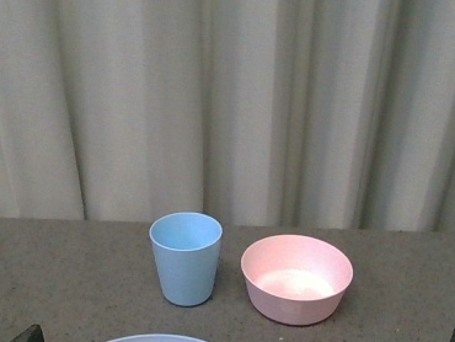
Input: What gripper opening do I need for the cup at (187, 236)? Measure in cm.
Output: 7 cm.
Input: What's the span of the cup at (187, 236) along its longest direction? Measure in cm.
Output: 10 cm.
